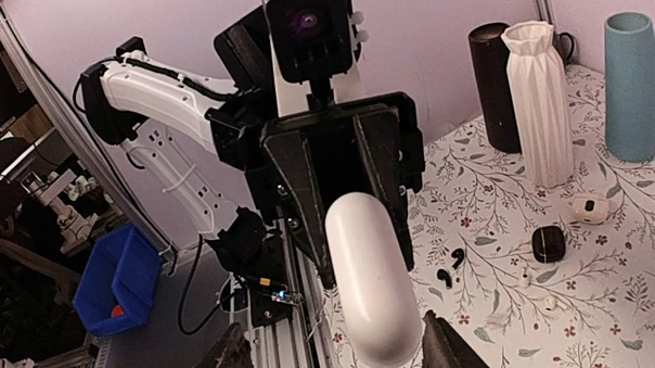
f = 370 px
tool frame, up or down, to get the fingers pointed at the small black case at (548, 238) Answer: In the tool frame, pointing straight at the small black case at (548, 238) requires the gripper to move down.
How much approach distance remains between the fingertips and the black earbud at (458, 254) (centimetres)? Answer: The forward offset of the black earbud at (458, 254) from the gripper's fingertips along the tool axis is 30.9 centimetres.
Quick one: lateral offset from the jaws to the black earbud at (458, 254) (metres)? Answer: The side offset from the fingertips to the black earbud at (458, 254) works out to 0.176 metres right.
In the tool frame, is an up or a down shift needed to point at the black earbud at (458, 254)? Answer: In the tool frame, pointing straight at the black earbud at (458, 254) requires the gripper to move down.
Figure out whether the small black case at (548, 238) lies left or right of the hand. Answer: Horizontally, the small black case at (548, 238) is offset from the gripper to the right.
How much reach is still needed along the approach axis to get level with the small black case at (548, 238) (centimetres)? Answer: Along the tool axis, the small black case at (548, 238) sits beyond the tool tip by 25.6 centimetres.
